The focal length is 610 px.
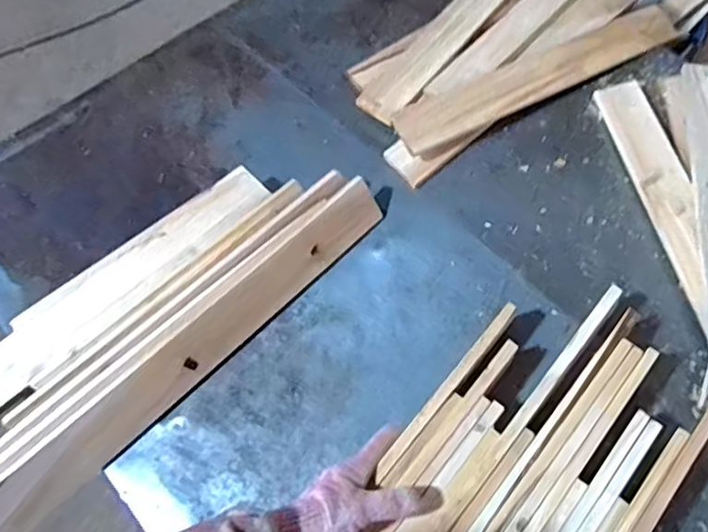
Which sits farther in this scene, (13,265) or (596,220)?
(13,265)

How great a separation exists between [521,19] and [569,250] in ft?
1.318

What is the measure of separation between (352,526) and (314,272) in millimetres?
324

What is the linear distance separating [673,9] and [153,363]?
1.206m

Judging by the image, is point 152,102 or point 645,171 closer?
point 645,171

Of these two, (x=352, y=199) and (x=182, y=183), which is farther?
(x=182, y=183)

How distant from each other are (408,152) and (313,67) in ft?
0.834

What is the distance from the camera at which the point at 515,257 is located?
31.16 inches

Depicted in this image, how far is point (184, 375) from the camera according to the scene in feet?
2.445

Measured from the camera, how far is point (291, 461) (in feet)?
2.379

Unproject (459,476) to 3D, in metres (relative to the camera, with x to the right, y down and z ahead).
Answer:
(0.110, 0.215, 0.628)

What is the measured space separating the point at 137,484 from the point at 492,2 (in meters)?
0.851

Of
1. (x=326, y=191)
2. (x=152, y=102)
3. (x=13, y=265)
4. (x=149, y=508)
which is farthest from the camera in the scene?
(x=152, y=102)

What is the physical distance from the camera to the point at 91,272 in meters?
0.798

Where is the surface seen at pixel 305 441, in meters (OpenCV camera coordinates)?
(-0.052, 0.202, 0.732)

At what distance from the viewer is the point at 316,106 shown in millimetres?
933

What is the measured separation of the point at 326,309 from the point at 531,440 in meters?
0.303

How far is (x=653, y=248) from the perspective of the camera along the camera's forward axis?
0.776 m

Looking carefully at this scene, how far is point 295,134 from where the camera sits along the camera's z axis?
3.013 feet

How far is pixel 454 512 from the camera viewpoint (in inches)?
24.15

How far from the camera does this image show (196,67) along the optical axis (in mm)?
990

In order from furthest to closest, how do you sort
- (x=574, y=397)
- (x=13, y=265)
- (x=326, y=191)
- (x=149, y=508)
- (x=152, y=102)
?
(x=152, y=102), (x=13, y=265), (x=326, y=191), (x=149, y=508), (x=574, y=397)

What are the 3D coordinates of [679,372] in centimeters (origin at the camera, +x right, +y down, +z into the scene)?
(40.0, 13.2, 70.7)
